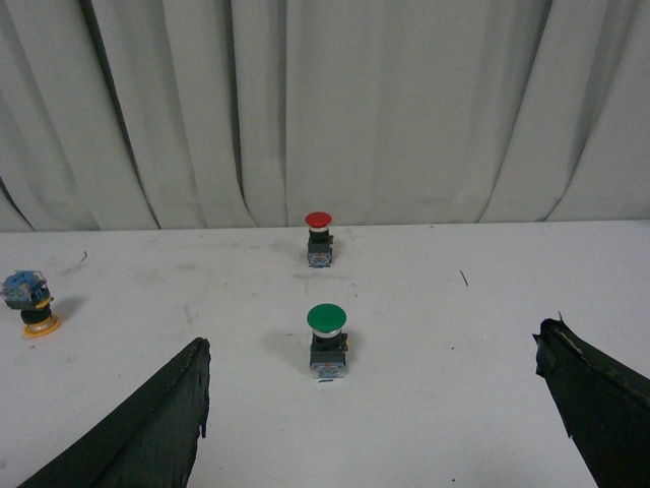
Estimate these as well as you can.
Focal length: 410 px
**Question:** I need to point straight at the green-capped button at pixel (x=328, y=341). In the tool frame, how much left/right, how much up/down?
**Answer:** It's 0.6 centimeters left and 20.3 centimeters down.

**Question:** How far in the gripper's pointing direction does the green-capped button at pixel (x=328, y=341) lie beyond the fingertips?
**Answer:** Looks like 21.9 centimeters.

